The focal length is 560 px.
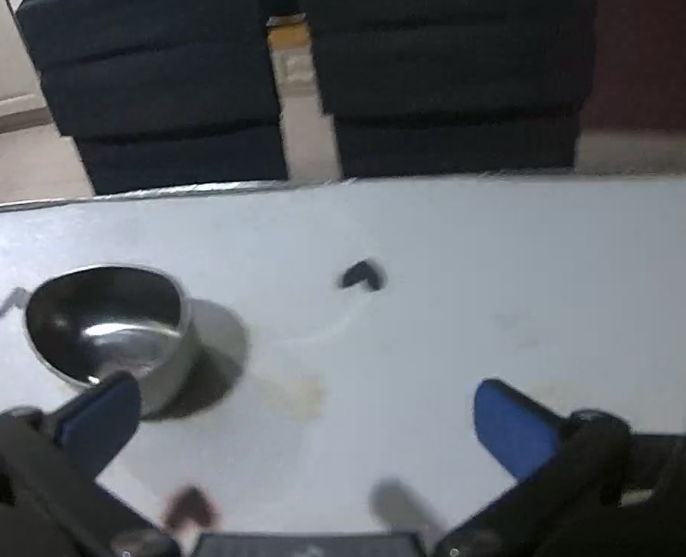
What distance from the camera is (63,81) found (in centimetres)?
73.9

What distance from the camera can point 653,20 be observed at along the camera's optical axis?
1.373 meters

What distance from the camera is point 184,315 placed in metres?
0.281

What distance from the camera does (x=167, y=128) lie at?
0.784 metres

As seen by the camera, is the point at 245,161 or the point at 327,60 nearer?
the point at 327,60

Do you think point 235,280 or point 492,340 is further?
point 235,280

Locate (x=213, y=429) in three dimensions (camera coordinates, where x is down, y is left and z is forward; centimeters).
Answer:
(8.1, 6.8, 28.5)

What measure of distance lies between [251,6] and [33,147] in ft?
6.008

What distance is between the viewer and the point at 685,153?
5.235ft

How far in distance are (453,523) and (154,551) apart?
0.698ft

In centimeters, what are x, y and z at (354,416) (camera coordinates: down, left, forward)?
(7.1, -0.6, 28.2)

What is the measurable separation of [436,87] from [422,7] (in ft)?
0.367

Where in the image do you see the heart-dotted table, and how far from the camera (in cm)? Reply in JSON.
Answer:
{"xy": [535, 269], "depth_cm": 33.1}

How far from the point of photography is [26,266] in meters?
0.395

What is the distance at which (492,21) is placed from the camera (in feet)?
2.042

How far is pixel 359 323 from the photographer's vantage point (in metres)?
0.322

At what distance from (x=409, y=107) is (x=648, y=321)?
1.649 ft

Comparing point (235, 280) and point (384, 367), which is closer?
point (384, 367)
